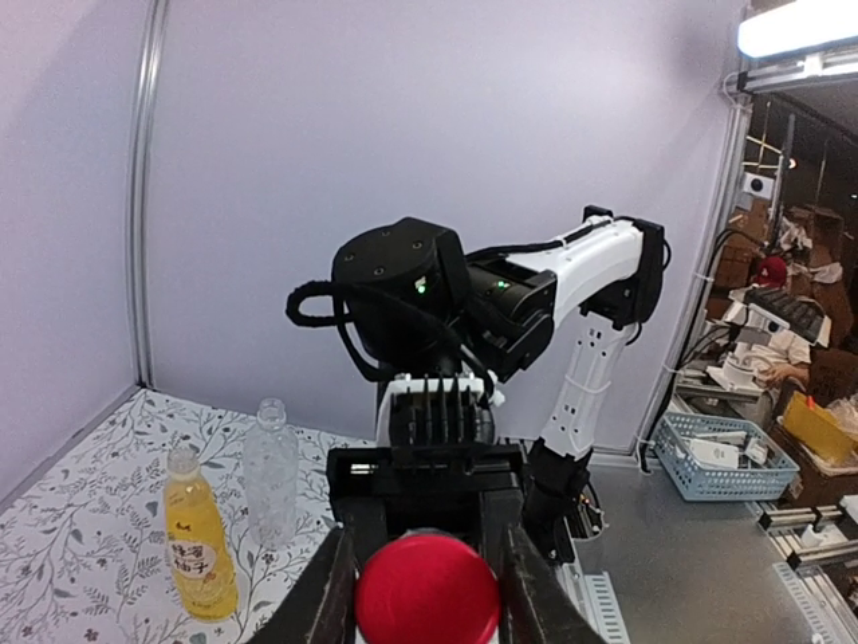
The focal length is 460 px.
Q: Asked which side of the orange-filled bottle seen at (201, 562) the small round red plastic cap seen at (426, 591) is on, which answer would be a lie, left or right?
A: left
Q: Picture this frame reflected across its horizontal center line. On which side of the orange-filled bottle seen at (201, 562), right or left, does the small round red plastic cap seen at (426, 591) land?
A: right
Q: If you ran a tape measure from the lens to each object, which of the small round red plastic cap seen at (426, 591) or the orange-filled bottle seen at (201, 562) would give the smaller reading?
A: the small round red plastic cap
